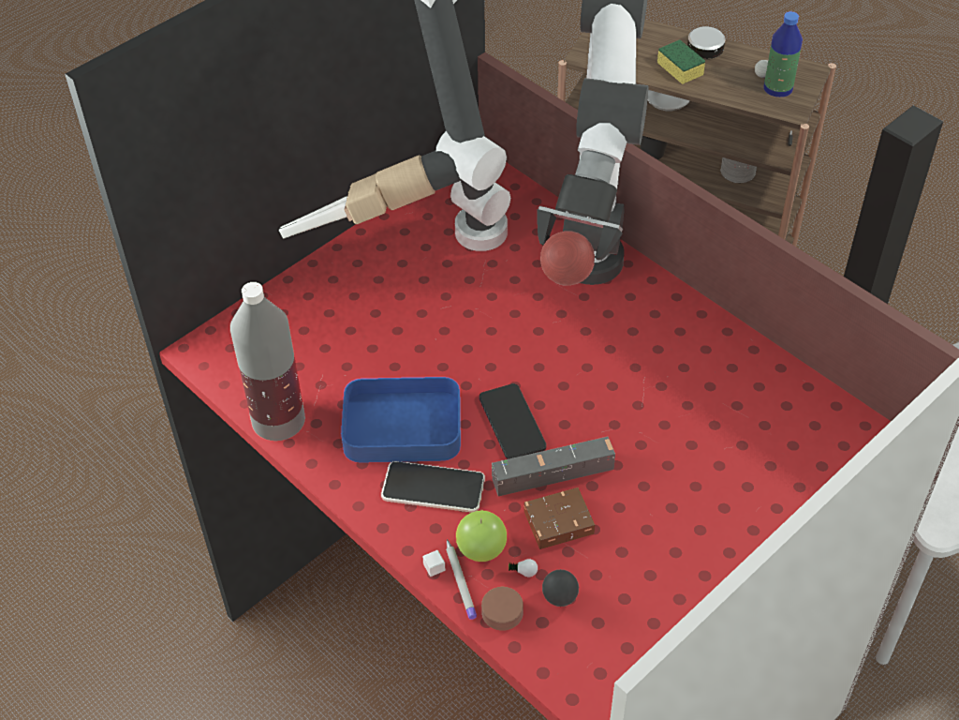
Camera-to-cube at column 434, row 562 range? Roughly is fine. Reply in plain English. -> The z-distance from the camera to the cube at column 434, row 562 is 2.1 m.
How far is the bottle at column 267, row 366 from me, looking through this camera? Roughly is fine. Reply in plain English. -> From the look of it, the bottle at column 267, row 366 is 2.1 m from the camera.
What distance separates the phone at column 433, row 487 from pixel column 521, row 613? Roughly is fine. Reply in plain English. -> Measured point to point, the phone at column 433, row 487 and pixel column 521, row 613 are 0.3 m apart.
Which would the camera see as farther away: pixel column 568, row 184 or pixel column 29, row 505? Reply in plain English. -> Comparing pixel column 568, row 184 with pixel column 29, row 505, the object at greater depth is pixel column 29, row 505.
